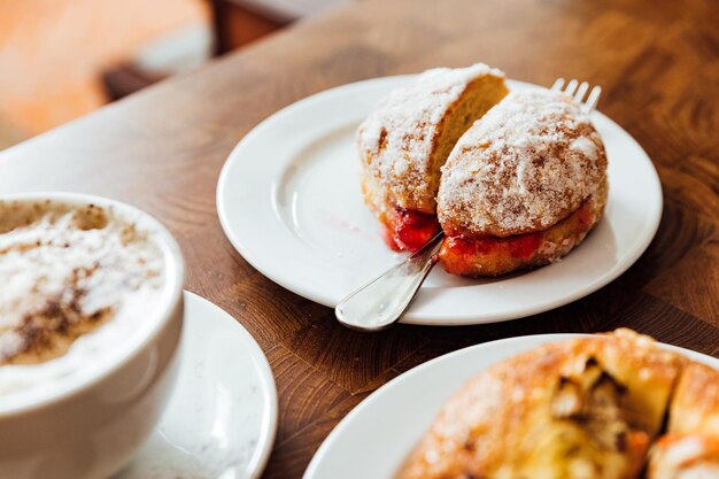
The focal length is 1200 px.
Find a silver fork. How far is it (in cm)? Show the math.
Pixel: (422, 262)
Opposite edges: (353, 329), (594, 87)
Size in the image = sqrt((594 - 353)^2 + (329 - 87)^2) = 342 px
Real size: about 13.2 cm
Distance from the camera = focal length * real size / size in the image = 1200 * 13.2 / 342 = 46.3 cm
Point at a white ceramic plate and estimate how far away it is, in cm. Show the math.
Pixel: (345, 241)
Opposite edges: (217, 190), (644, 248)
Size in the image = sqrt((644 - 217)^2 + (248 - 190)^2) = 431 px
Real size: about 18.6 cm
Distance from the camera = focal length * real size / size in the image = 1200 * 18.6 / 431 = 51.8 cm
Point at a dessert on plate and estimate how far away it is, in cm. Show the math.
Pixel: (482, 171)
Opposite edges: (356, 139), (604, 199)
Size in the image = sqrt((604 - 356)^2 + (199 - 139)^2) = 255 px
Real size: about 10.4 cm
Distance from the camera = focal length * real size / size in the image = 1200 * 10.4 / 255 = 48.9 cm
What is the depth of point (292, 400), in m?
0.432
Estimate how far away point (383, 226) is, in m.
0.523
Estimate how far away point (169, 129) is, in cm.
61.6
